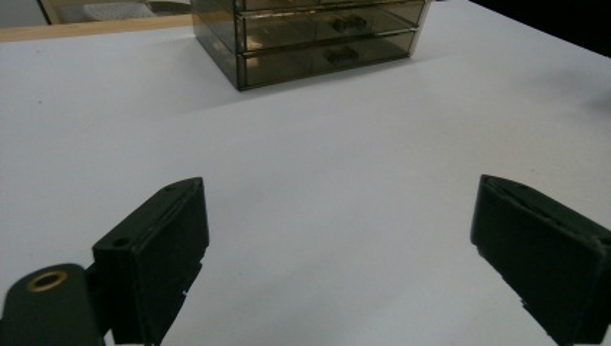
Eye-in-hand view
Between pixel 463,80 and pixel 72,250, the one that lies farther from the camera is pixel 463,80.
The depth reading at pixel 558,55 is forty-six centimetres.
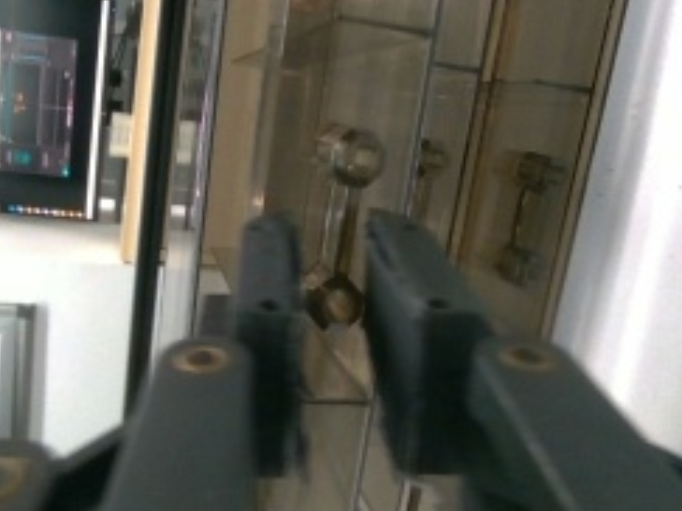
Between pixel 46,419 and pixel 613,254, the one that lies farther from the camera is pixel 46,419.
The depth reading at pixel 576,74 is seventeen centimetres.
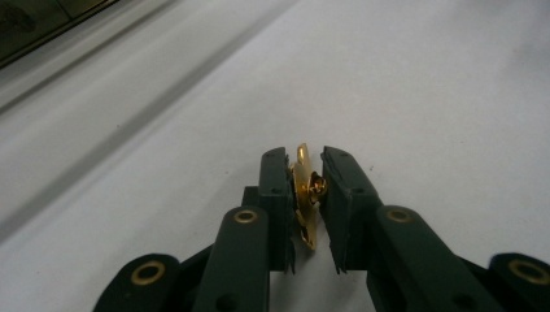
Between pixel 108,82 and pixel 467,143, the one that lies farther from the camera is pixel 108,82.
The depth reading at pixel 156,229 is eleven centimetres.
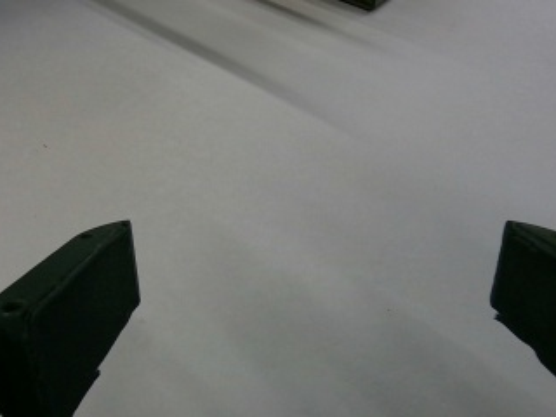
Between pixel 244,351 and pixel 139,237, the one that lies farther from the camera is pixel 139,237.
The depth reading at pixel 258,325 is thirteen centimetres.
